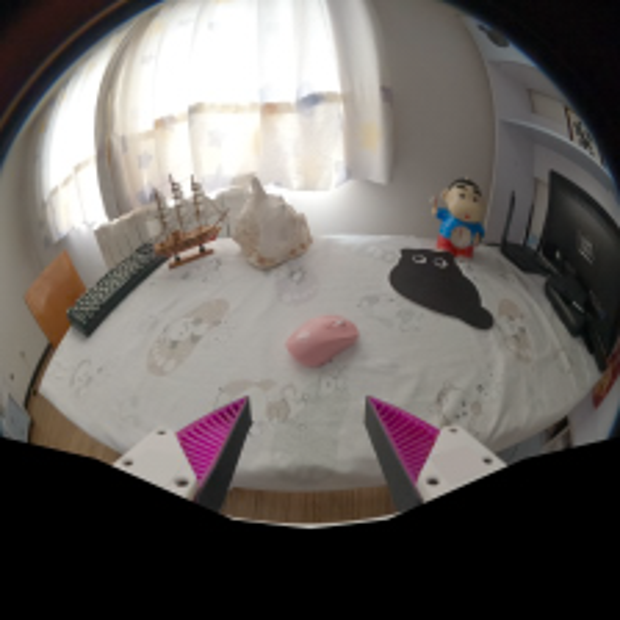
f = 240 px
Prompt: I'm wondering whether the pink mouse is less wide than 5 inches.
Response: yes

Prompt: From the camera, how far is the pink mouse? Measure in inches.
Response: 13.1 inches

